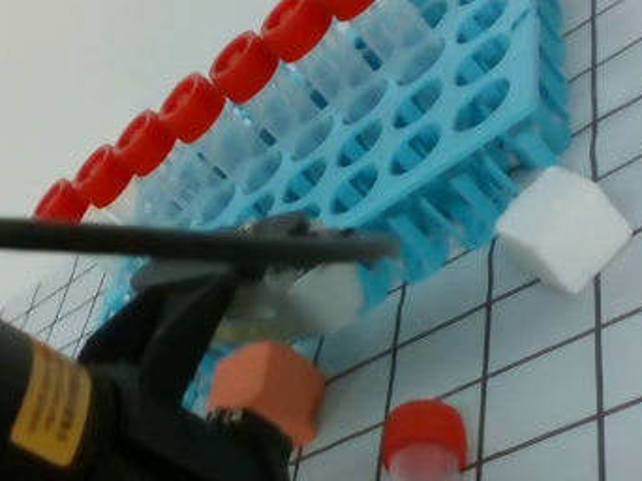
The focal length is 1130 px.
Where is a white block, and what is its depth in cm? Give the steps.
Location: (564, 230)
Edge pixels: (524, 192), (604, 266)
Span in the image = √((604 − 524)² + (266 − 192)²) = 109 px
True span ≈ 3.9 cm
Depth = focal length × true span ÷ span in the image = 1130 × 3.9 ÷ 109 = 40.4 cm
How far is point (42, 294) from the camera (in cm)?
82.3
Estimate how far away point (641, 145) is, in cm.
42.6
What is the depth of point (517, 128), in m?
0.418
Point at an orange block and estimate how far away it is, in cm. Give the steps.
Location: (269, 380)
Edge pixels: (218, 363), (316, 406)
Span in the image = √((316 − 218)² + (406 − 363)²) = 107 px
True span ≈ 4.6 cm
Depth = focal length × true span ÷ span in the image = 1130 × 4.6 ÷ 107 = 48.6 cm
